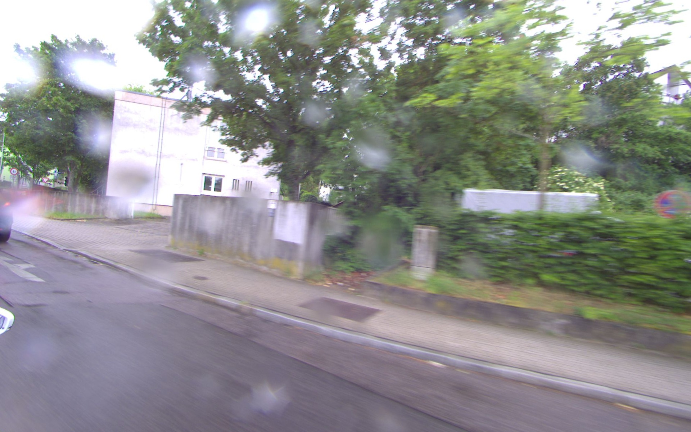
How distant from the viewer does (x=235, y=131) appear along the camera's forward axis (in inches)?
663

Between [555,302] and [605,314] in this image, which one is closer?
[605,314]

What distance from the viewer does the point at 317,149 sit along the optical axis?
37.2 ft

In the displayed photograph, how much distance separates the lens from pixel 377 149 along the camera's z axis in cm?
967

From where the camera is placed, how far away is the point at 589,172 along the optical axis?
83.5 ft

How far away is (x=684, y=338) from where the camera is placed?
5.38 meters

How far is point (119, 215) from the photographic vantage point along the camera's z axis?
64.5 ft

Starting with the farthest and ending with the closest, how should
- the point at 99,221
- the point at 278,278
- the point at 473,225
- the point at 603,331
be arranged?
the point at 99,221 → the point at 278,278 → the point at 473,225 → the point at 603,331

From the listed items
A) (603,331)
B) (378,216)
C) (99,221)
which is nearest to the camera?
(603,331)

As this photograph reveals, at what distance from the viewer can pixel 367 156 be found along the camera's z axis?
10.8 metres

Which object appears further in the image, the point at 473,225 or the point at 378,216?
the point at 378,216

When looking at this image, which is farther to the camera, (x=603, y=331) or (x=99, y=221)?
(x=99, y=221)

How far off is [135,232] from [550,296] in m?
16.6

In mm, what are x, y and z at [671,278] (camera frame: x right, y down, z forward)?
(5490, 854, 6013)

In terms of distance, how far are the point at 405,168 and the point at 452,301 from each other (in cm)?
373

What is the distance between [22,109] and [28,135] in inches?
119

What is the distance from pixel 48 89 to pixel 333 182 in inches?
1007

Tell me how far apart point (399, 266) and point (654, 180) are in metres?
31.6

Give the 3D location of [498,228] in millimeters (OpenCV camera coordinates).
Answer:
(3242, 62, 7615)

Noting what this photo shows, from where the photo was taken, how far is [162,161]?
89.9 feet

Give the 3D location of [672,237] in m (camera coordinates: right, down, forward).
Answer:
(5.48, 0.18, 5.99)

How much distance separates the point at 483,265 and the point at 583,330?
2161 mm

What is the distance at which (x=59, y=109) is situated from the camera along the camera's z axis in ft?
76.9
